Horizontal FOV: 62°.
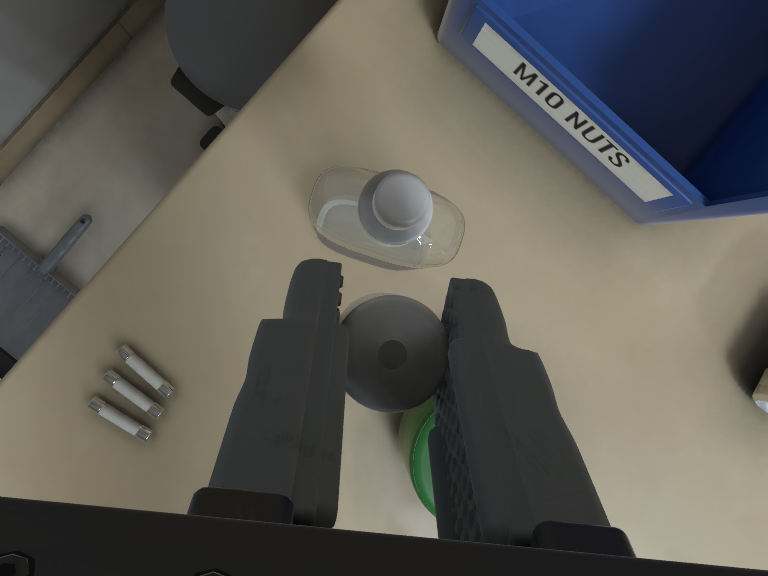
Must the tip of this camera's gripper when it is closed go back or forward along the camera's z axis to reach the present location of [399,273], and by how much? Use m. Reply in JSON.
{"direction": "forward", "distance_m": 0.162}

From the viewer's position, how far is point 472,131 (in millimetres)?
317

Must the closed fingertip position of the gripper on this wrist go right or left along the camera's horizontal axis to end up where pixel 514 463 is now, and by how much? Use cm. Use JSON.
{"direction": "right", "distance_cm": 1.8}

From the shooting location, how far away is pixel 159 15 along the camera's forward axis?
1178 millimetres

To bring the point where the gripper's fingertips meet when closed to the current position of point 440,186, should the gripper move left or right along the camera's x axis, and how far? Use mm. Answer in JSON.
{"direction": "right", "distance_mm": 27}

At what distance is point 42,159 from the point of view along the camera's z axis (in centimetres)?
116.5

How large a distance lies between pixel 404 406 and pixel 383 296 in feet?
0.077

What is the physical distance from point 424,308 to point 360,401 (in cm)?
2.4

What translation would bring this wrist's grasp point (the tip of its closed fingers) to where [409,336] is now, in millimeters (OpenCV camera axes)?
(4, 2, -20)

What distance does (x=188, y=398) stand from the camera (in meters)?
0.308

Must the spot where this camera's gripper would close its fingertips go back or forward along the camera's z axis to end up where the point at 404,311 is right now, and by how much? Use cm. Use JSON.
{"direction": "back", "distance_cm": 2.0}

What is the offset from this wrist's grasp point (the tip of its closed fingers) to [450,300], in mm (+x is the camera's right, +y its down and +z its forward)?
(14, -5, -13)

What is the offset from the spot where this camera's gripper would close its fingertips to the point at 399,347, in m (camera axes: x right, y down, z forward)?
(0.002, 0.005, -0.020)

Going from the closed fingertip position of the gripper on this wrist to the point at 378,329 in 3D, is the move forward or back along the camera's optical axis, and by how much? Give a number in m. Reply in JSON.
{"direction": "back", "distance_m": 0.020}

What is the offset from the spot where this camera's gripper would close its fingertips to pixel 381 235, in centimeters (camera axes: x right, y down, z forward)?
(-0.2, -2.3, 3.3)

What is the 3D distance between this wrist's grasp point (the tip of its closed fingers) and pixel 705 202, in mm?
170

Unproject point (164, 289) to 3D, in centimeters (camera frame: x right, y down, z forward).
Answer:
(-10.6, 0.1, 30.7)

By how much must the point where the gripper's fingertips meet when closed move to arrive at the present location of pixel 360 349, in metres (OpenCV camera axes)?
(-0.006, 0.005, -0.021)

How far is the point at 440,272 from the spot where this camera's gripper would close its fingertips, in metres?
0.167

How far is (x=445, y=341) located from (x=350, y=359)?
0.80 inches
